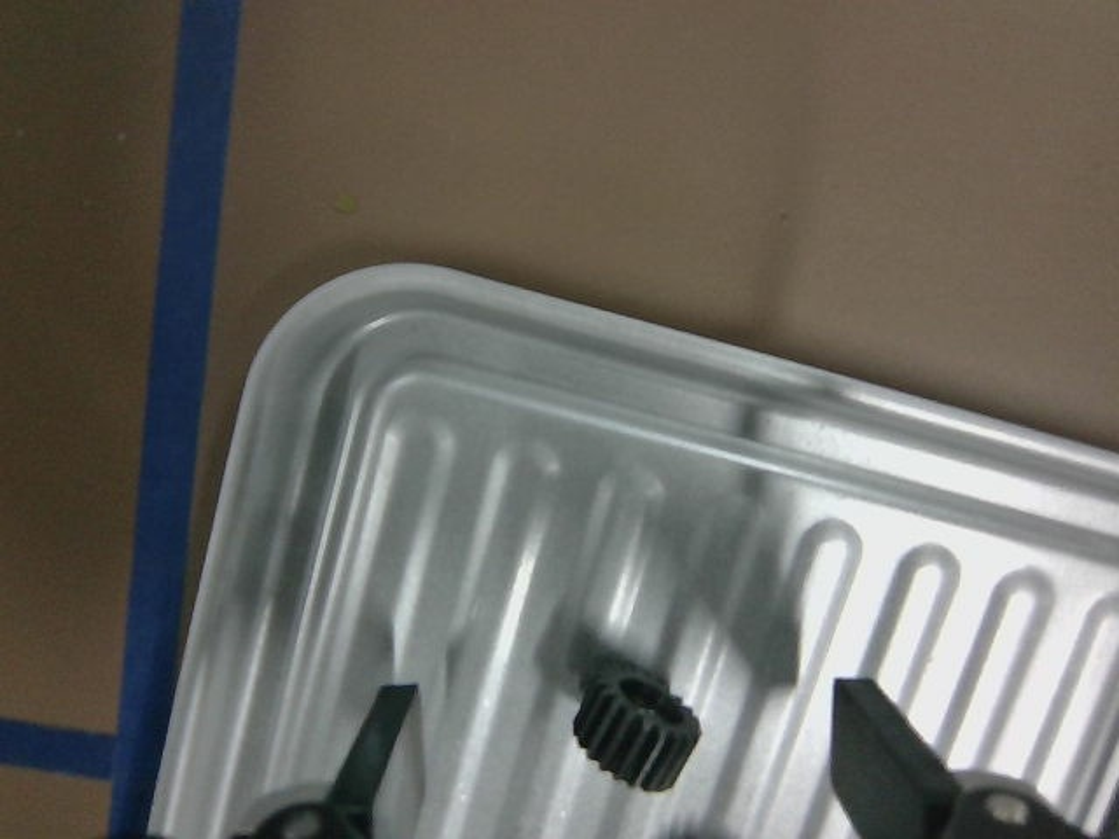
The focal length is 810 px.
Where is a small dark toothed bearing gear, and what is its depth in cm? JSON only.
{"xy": [635, 729], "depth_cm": 14.0}
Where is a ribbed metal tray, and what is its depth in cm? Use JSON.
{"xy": [492, 481], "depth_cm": 15.1}
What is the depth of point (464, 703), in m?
0.16
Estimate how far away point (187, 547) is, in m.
0.15
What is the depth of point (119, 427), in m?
0.15
